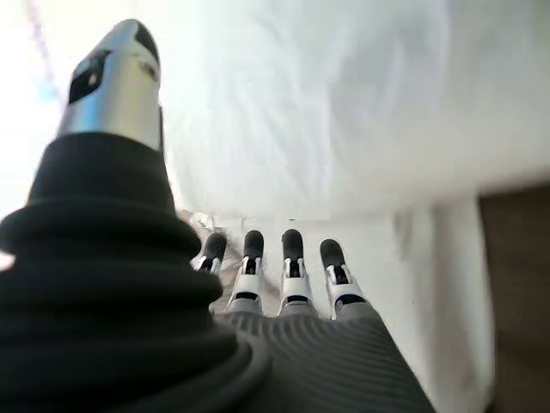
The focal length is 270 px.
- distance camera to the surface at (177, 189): 106.6 cm
